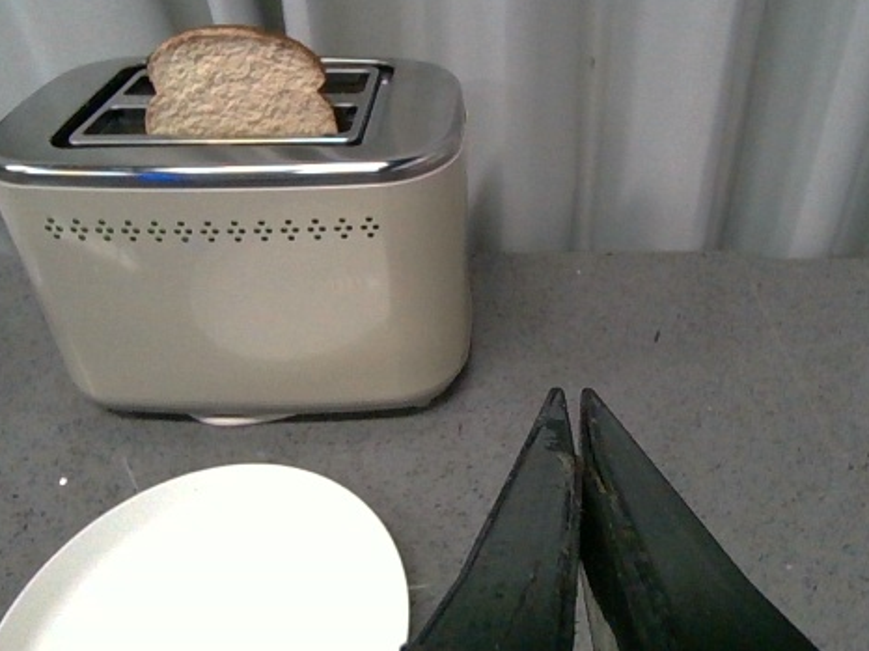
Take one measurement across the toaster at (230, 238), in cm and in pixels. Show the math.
Real span ≈ 23.8 cm
Edge pixels: (12, 238), (465, 238)
Span in pixels = 465 - 12 = 453 px
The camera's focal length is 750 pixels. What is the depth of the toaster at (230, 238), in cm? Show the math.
Depth = focal length · real span / span in pixels = 750 · 23.8 / 453 = 39.4 cm
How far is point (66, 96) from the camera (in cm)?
42.4
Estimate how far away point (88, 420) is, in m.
0.46
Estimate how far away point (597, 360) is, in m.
0.51
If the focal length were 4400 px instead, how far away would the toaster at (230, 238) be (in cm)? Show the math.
Depth = focal length · real span / span in pixels = 4400 · 23.8 / 453 = 231.2 cm
